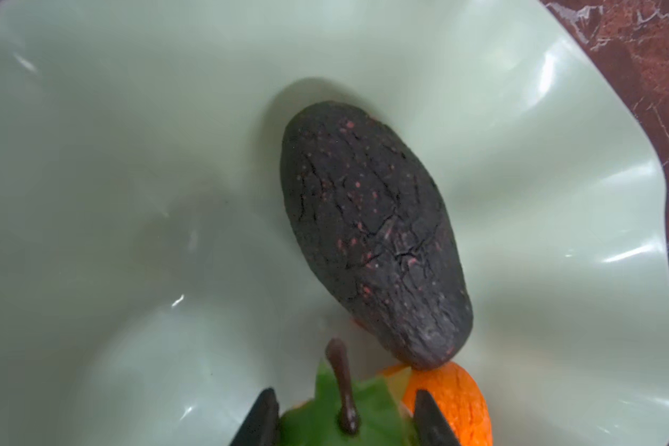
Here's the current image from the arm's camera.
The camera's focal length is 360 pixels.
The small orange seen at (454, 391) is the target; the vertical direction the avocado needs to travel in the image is down.
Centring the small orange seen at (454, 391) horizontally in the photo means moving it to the left.
